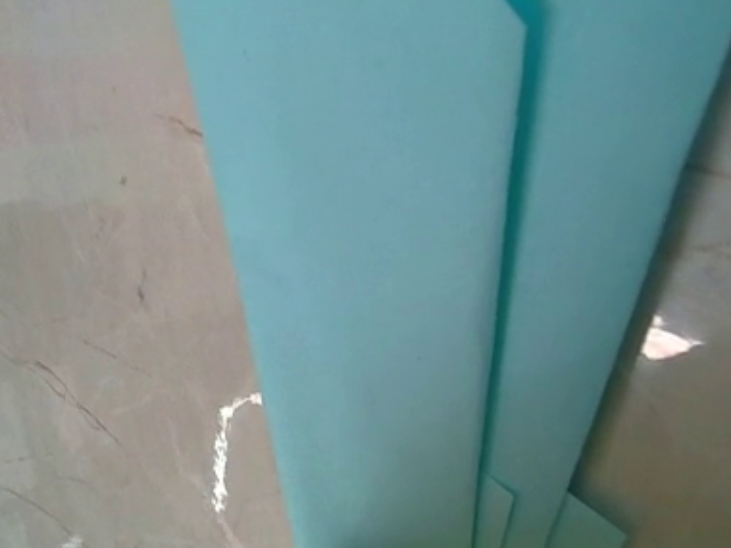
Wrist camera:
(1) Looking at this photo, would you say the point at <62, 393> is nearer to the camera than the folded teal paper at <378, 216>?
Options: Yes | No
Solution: No
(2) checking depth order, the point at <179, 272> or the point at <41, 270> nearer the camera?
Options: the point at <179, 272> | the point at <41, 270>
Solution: the point at <179, 272>
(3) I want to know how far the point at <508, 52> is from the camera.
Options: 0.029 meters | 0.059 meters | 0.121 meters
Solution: 0.059 meters
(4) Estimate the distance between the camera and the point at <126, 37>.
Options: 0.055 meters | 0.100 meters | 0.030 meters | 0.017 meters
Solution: 0.100 meters
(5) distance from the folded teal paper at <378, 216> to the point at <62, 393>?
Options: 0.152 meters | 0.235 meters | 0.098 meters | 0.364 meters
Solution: 0.098 meters
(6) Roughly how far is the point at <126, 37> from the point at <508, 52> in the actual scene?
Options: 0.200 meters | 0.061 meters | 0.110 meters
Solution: 0.061 meters
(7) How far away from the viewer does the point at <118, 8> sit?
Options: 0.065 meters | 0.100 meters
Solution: 0.100 meters
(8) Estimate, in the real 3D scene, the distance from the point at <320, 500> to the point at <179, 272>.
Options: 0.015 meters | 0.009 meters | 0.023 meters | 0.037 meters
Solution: 0.037 meters
